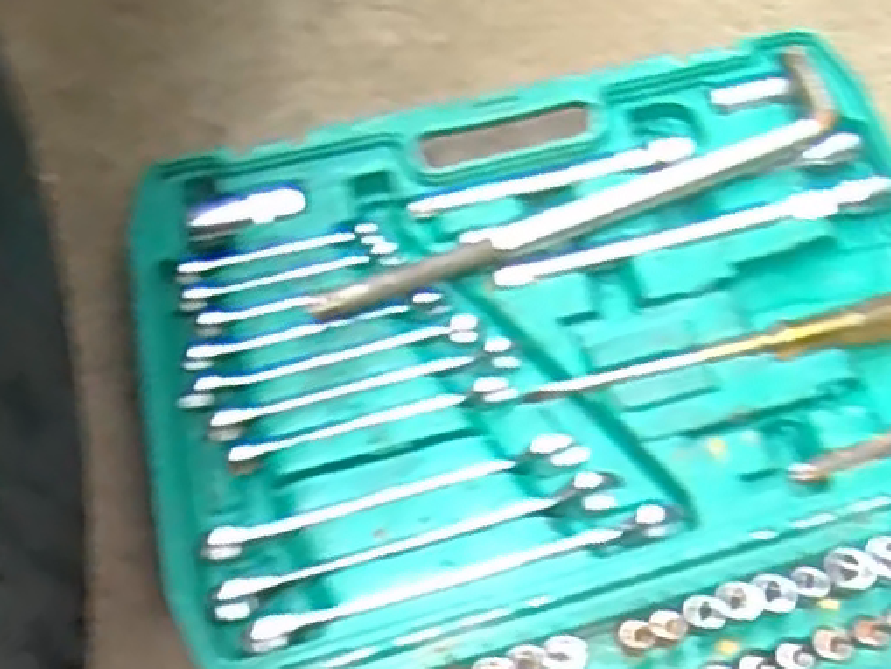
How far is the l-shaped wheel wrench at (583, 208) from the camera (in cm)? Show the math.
Edges: (322, 319), (811, 62)
Real size across the view ≈ 33.4 cm
Size in pixels = √((811 − 322)² + (319 − 62)²) = 552 px
Focal length ≈ 1130 px
Depth = focal length × real size ÷ size in pixels = 1130 × 33.4 ÷ 552 = 68.4 cm
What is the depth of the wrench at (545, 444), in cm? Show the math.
Edges: (200, 551), (586, 448)
Real size across the view ≈ 21.3 cm
Size in pixels = √((586 − 200)² + (551 − 448)²) = 400 px
Depth = focal length × real size ÷ size in pixels = 1130 × 21.3 ÷ 400 = 60.2 cm
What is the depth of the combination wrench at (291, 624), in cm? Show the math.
Edges: (247, 640), (665, 513)
Real size across the view ≈ 22.4 cm
Size in pixels = √((665 − 247)² + (640 − 513)²) = 437 px
Depth = focal length × real size ÷ size in pixels = 1130 × 22.4 ÷ 437 = 57.9 cm
